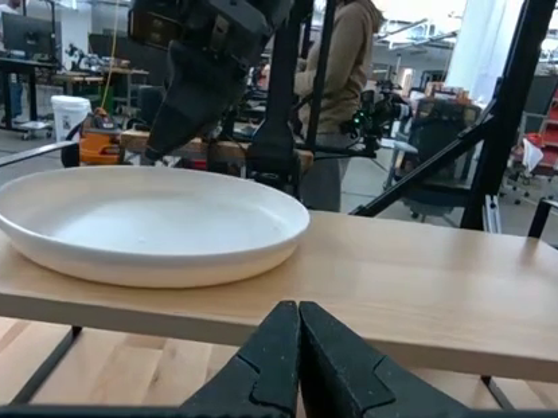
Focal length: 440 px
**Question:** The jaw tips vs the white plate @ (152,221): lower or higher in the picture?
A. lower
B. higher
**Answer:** A.

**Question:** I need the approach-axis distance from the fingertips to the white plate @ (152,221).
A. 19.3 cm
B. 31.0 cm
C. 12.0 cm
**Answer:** A.

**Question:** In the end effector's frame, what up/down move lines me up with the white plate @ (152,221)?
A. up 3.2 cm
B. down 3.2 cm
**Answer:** B.

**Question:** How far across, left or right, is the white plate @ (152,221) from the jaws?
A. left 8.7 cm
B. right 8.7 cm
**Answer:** A.

